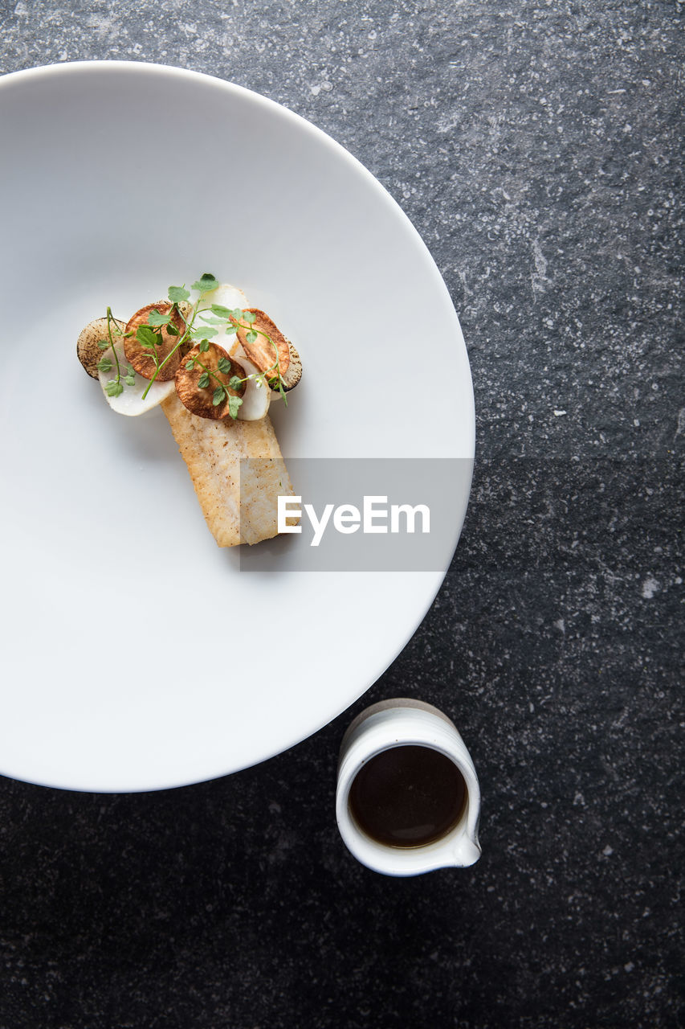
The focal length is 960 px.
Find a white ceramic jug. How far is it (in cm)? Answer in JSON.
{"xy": [383, 739], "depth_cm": 34.5}
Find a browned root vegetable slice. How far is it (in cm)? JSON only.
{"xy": [161, 350], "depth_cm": 35.0}
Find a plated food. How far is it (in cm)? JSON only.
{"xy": [205, 394], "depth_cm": 34.5}
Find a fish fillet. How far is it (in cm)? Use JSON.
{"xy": [227, 470], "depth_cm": 35.2}
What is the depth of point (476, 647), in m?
0.40
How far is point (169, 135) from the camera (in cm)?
32.8
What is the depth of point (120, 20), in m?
0.39
